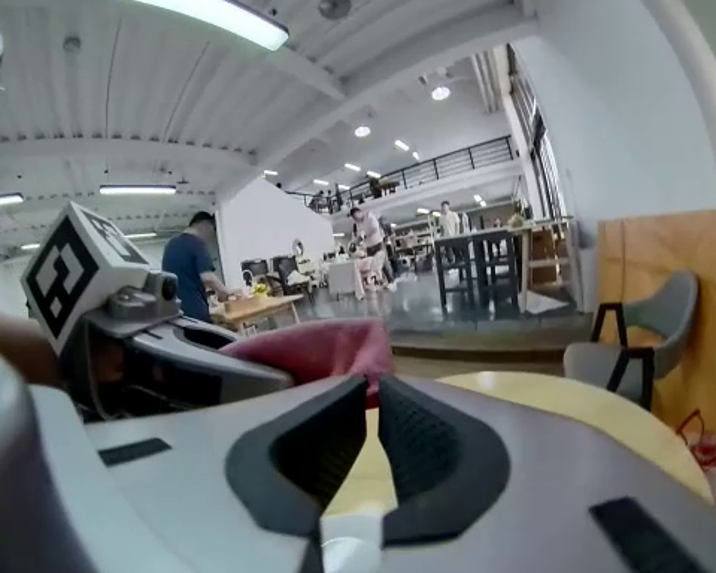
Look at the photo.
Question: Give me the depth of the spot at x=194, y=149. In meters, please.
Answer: 2.406 meters.

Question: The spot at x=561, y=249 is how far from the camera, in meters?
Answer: 1.927 meters.

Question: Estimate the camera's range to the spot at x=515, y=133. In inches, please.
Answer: 151.3 inches.

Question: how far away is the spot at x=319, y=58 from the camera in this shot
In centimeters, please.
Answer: 146.6 centimeters.

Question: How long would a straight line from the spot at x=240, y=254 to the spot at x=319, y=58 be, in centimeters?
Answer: 399.9 centimeters.

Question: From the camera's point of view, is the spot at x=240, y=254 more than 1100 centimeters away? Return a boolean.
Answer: False

